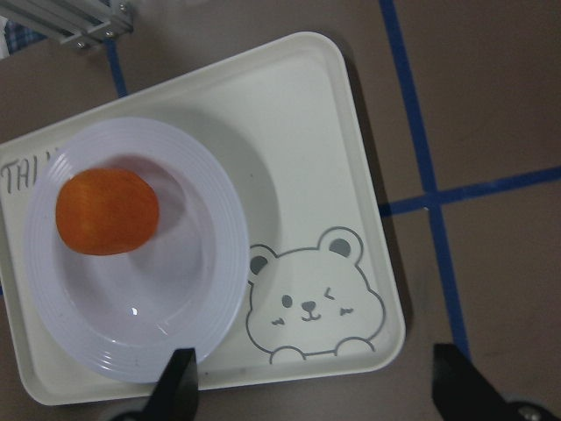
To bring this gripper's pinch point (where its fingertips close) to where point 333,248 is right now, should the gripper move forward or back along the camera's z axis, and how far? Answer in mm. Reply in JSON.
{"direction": "forward", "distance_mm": 159}

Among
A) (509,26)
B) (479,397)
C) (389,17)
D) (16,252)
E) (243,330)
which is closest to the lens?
(479,397)

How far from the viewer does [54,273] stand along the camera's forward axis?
0.395 m

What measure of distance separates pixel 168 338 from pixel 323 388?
5.64 inches

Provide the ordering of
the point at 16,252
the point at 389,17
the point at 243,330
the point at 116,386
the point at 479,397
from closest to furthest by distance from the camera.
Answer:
the point at 479,397 < the point at 389,17 < the point at 243,330 < the point at 116,386 < the point at 16,252

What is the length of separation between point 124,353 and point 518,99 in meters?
0.388

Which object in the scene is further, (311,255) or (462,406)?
(311,255)

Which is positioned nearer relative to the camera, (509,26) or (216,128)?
(509,26)

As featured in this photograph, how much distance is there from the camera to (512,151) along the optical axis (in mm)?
281

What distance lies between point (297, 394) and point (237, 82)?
0.262m

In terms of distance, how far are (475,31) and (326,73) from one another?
108 millimetres

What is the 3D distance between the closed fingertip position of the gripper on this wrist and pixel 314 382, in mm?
189

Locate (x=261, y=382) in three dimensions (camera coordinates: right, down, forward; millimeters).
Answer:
(-17, 141, 333)

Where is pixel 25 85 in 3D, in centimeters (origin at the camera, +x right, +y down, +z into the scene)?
(-25.9, -12.6, 41.0)

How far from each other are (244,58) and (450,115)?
0.165 meters

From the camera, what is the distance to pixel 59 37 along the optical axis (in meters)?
0.368

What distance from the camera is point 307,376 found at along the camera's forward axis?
31.8 cm

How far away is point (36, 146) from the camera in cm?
40.2

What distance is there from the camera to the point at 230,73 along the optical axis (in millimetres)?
340

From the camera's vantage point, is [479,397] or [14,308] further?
[14,308]

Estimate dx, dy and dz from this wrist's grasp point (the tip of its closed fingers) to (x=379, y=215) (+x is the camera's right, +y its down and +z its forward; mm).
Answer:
(61, -54, 145)

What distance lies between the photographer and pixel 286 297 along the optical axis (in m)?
0.332

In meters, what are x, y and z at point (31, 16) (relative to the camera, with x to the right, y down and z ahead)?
(-0.208, -0.161, 0.336)

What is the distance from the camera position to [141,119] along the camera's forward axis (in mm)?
339

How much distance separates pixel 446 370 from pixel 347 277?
0.183 m

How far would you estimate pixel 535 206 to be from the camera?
0.278 meters

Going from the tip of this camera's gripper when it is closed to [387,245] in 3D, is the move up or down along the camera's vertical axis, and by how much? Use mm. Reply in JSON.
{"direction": "up", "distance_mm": 31}
